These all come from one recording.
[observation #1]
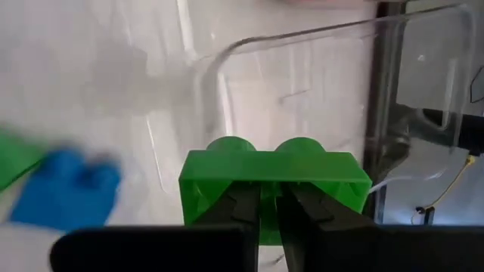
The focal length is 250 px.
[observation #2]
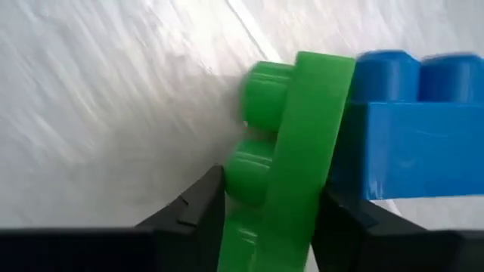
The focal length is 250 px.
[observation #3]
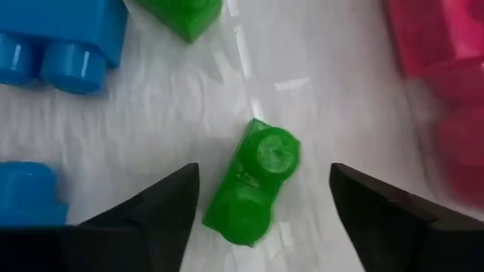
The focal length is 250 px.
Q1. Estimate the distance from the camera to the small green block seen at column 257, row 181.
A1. 12.1 cm

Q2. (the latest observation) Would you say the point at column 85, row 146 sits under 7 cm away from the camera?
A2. No

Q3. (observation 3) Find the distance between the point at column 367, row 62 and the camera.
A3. 17.2 cm

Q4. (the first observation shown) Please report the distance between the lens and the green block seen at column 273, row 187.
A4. 9.0 cm

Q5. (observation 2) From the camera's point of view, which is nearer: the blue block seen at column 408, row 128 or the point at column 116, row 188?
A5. The blue block seen at column 408, row 128

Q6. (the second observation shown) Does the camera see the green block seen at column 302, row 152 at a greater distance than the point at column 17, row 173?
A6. No

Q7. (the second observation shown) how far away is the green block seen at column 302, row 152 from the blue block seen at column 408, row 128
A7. 3.9 cm

